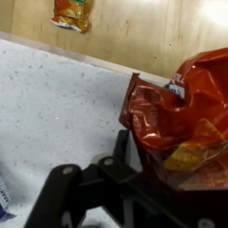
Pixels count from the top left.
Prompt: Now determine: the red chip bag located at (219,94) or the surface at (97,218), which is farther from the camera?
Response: The surface at (97,218).

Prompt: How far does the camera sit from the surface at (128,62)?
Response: Estimated at 31.8 cm.

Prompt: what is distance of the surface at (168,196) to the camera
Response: I'd estimate 8.3 cm.

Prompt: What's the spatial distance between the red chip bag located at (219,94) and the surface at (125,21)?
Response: Roughly 22.4 cm.

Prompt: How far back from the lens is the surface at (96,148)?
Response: It's about 19.7 cm away.

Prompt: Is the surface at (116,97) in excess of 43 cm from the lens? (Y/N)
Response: N

